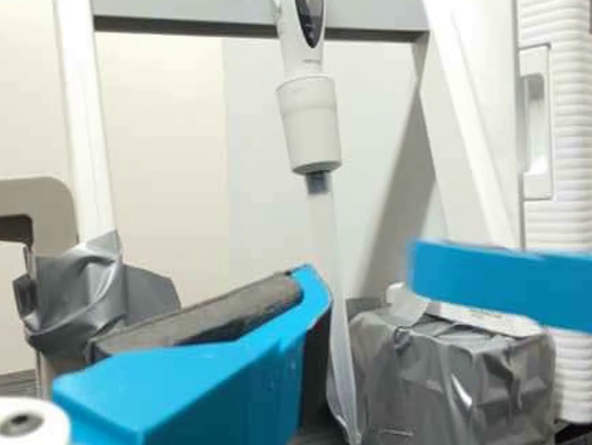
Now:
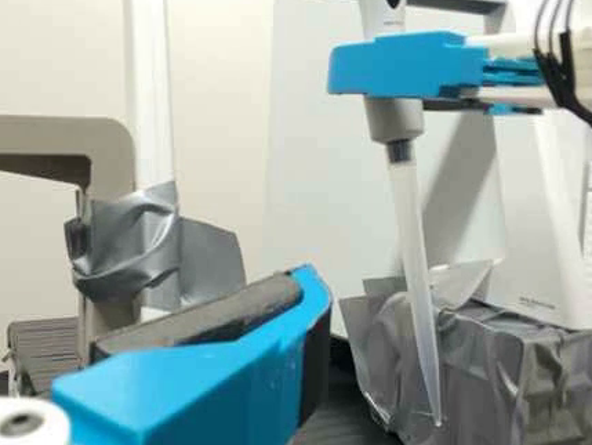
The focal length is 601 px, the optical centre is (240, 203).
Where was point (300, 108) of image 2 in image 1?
[254, 140]
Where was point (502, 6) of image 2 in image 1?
[426, 33]
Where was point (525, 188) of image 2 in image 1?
[462, 204]
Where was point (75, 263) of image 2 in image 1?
[25, 320]
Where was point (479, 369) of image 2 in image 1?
[435, 383]
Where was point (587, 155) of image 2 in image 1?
[519, 167]
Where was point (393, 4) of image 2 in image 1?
[312, 43]
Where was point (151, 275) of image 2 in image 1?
[97, 325]
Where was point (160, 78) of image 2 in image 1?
[95, 133]
